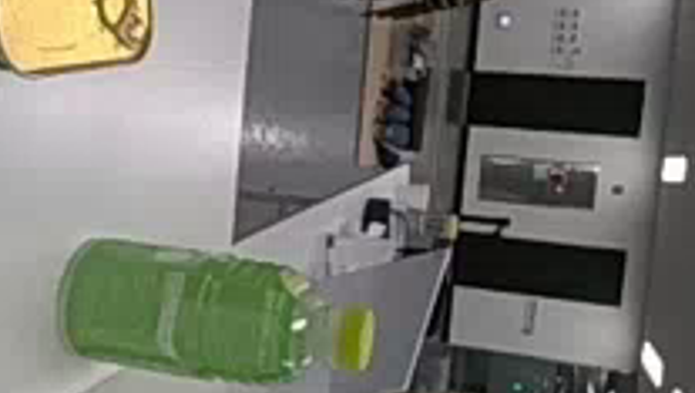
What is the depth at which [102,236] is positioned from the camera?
39.1 cm

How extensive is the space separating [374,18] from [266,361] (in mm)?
4243

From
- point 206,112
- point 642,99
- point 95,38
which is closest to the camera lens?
point 95,38

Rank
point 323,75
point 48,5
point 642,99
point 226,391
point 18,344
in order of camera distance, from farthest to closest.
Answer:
1. point 642,99
2. point 323,75
3. point 226,391
4. point 18,344
5. point 48,5

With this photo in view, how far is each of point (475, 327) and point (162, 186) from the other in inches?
340.92

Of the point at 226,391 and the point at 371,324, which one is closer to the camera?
the point at 371,324

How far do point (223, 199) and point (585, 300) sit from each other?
8327mm

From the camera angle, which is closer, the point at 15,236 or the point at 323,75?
the point at 15,236

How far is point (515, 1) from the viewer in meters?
7.952

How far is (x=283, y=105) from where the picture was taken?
316.9 centimetres

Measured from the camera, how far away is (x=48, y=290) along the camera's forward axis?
34.6 cm

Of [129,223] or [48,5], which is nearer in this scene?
[48,5]

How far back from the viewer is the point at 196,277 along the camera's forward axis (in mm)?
345

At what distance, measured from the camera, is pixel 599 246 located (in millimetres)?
8168

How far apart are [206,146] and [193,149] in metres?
0.021

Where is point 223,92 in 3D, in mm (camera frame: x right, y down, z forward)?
(-92, -77, 530)

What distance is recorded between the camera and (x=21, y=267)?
0.326 metres

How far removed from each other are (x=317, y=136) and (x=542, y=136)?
5.059m

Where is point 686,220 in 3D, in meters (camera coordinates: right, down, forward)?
(3.176, 0.219, 6.933)

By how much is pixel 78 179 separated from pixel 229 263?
0.089 m

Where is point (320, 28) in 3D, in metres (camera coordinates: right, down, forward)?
(-0.136, -0.822, 3.545)

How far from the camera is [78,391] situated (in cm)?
37.8

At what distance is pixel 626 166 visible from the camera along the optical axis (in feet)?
26.141
